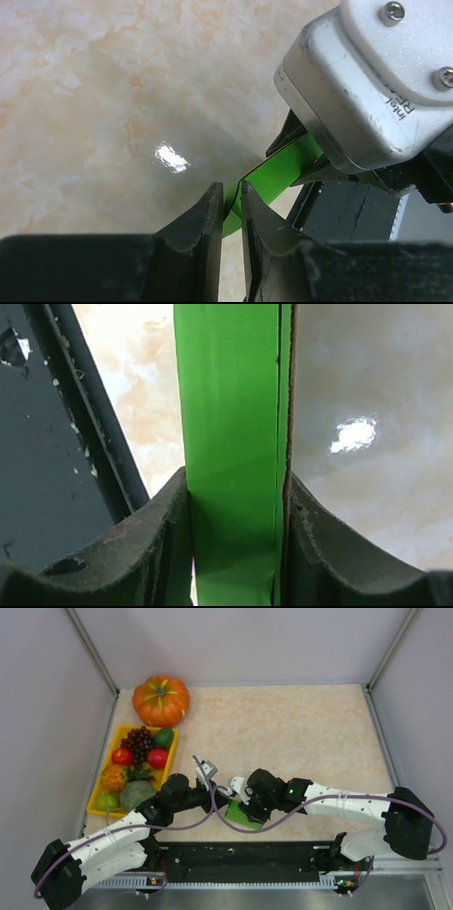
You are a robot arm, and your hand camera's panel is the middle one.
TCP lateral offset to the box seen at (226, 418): left by 0.002 meters
